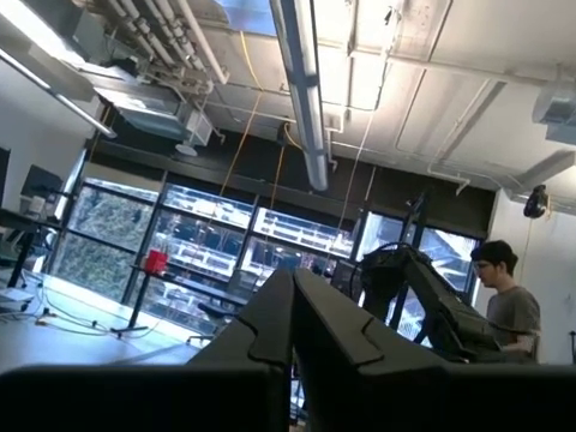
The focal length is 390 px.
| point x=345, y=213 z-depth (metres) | 4.9 |
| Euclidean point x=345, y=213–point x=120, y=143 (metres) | 3.3 |
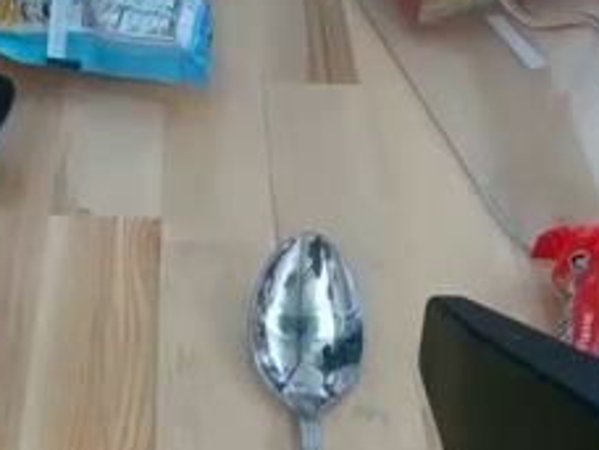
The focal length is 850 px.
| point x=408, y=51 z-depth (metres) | 0.4 |
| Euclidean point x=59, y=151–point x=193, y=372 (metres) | 0.1 |
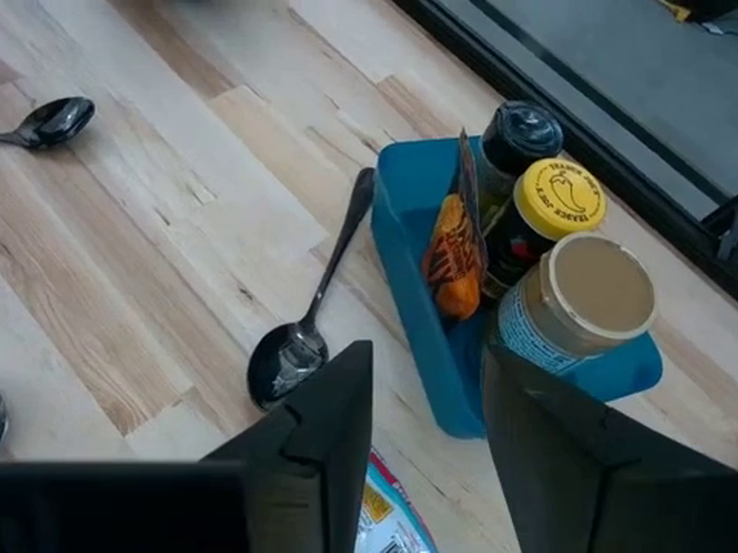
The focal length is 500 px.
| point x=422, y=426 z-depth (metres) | 0.3 |
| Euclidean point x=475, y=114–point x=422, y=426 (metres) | 0.3 |
